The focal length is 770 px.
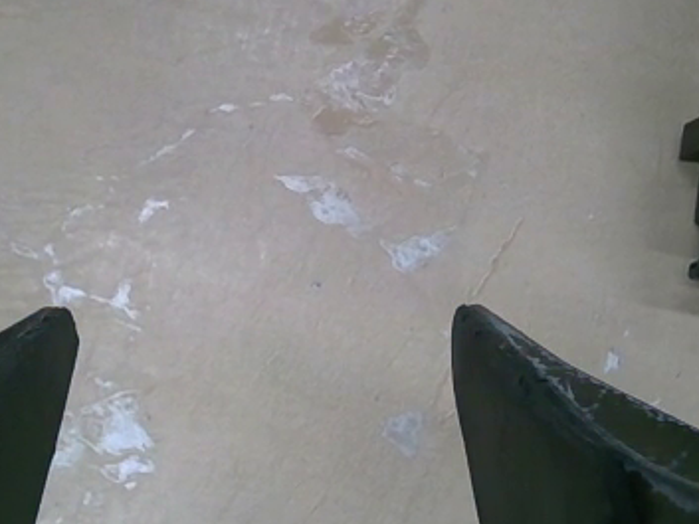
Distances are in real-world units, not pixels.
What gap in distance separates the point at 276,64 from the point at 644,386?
0.20 metres

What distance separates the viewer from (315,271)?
1.016 ft

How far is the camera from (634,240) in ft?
1.03

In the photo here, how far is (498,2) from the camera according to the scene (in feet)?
1.04

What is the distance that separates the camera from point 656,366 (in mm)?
311

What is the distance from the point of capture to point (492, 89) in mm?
315

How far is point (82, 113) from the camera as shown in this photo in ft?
1.02

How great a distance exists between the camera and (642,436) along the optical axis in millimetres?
88

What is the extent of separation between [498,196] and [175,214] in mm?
131

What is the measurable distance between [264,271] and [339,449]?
2.96 inches

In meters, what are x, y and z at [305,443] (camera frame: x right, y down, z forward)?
(-0.017, 0.070, 0.306)

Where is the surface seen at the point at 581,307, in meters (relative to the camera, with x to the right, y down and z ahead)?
(0.091, 0.017, 0.312)

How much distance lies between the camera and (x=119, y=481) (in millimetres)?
304

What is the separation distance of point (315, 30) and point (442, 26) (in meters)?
0.05

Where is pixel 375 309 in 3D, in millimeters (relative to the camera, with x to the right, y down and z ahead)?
(10, 18, 310)

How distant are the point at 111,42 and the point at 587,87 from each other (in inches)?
7.82

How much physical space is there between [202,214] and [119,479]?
0.357 feet

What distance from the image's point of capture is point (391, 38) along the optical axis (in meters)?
0.32
